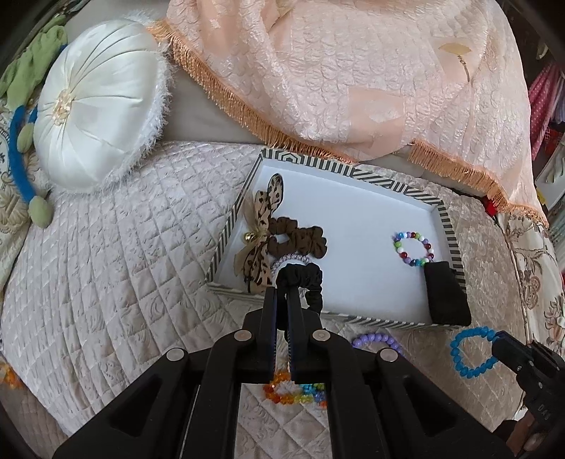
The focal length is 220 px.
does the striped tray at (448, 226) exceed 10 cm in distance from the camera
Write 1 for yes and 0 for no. 1
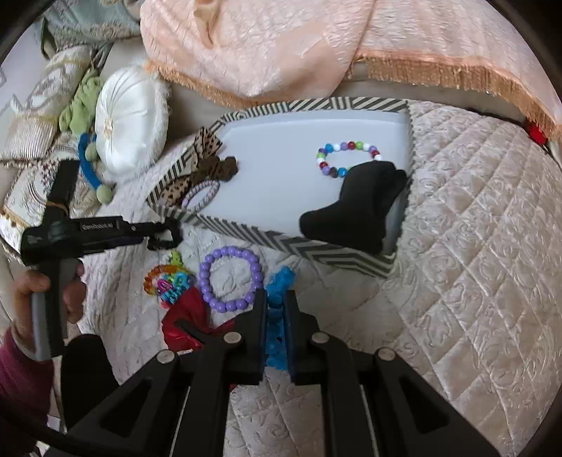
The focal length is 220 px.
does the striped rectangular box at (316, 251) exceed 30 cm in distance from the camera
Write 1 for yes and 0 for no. 0
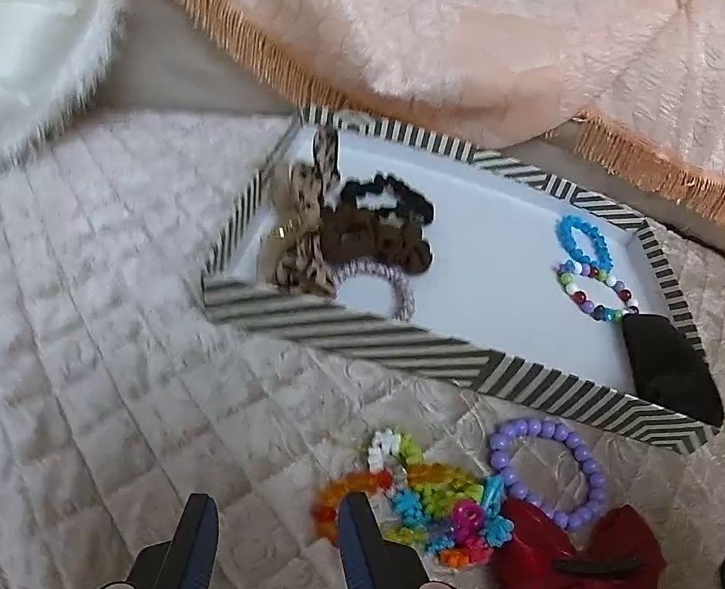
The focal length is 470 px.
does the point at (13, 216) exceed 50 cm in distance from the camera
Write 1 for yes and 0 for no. 0
